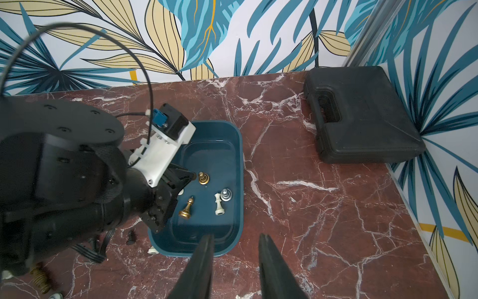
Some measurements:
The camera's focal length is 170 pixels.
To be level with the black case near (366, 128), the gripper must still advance 0.272 m.
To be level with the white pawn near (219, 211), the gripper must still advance 0.188 m.
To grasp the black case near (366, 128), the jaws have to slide right.
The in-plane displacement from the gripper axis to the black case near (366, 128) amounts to 0.274 m to the right and 0.036 m down.
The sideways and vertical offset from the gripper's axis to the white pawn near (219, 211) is 0.032 m to the left and 0.172 m down.
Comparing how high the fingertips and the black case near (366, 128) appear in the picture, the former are lower.
